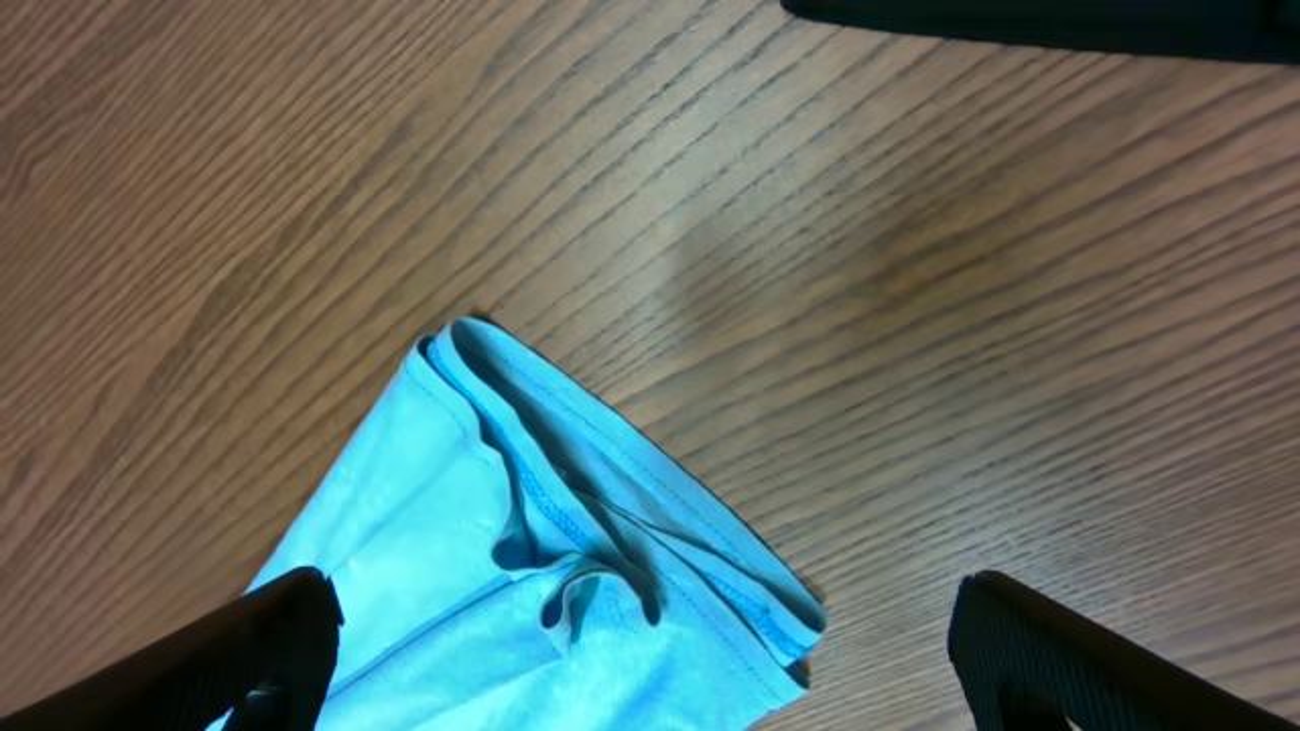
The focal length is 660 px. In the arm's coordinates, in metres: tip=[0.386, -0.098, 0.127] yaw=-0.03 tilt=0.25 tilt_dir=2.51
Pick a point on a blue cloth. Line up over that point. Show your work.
Blue cloth: pixel (571, 600)
Where the gripper would land: (727, 357)
Error right in the picture ≈ -0.052 m
Error up in the picture ≈ -0.094 m
Picture right, in the arm's axes = (cos(yaw), sin(yaw)) = (cos(-0.03), sin(-0.03)) = (1.000, -0.030)
Picture up, in the arm's axes = (-sin(yaw), cos(yaw)) = (0.030, 1.000)
Move = error right * picture right + error up * picture up = -0.052 * (1.000, -0.030) + (-0.094) * (0.030, 1.000) = (-0.055, -0.092) m
Target = tip + move = (0.386, -0.098) + (-0.055, -0.092) = (0.331, -0.190) m
Distance to move = sqrt((-0.055)^2 + (-0.092)^2) = 0.107 m
Lined up before moving (within 0.02 m)? 0.107 >= 0.02, so no
